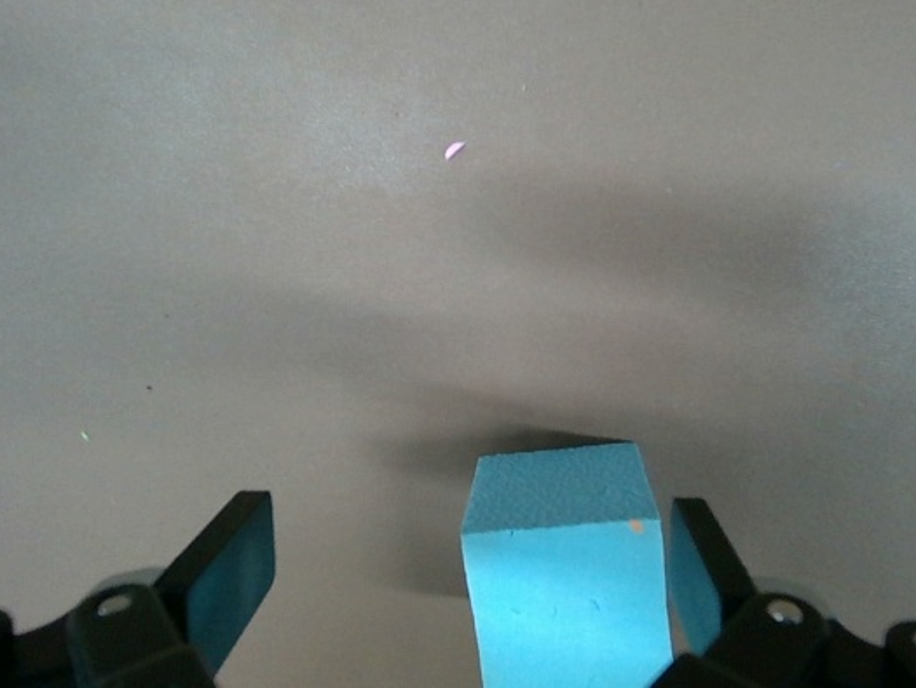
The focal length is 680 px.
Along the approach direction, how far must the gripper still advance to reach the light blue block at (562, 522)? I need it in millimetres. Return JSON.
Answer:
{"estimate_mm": 33}
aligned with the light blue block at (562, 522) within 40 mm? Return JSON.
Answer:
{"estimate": true}
